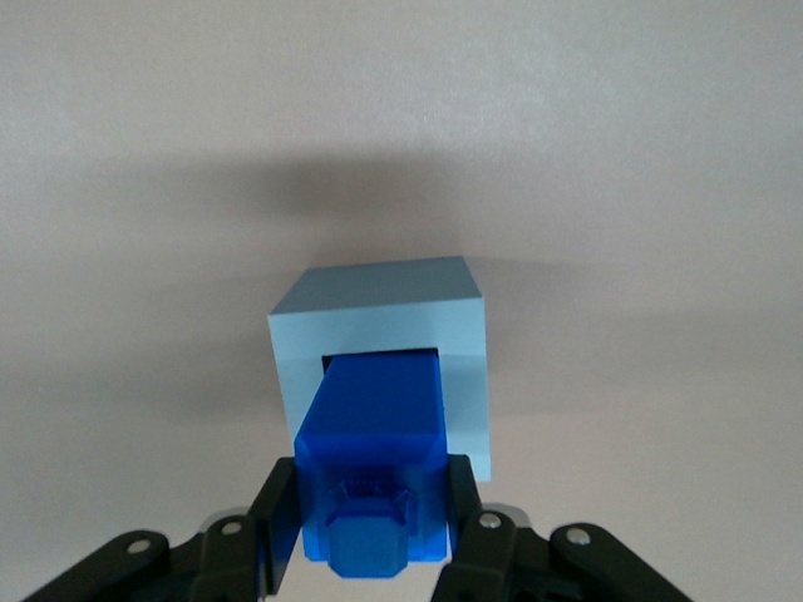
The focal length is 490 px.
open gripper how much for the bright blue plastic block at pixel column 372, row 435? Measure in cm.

4.4

